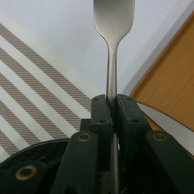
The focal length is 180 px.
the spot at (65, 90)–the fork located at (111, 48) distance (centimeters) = 10.9
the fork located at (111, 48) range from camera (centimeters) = 9.6
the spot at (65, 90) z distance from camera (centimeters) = 19.5
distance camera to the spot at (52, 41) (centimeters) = 21.0
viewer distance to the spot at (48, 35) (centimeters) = 21.3
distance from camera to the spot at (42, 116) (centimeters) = 19.1
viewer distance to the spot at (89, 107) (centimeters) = 18.8
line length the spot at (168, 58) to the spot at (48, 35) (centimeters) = 14.2
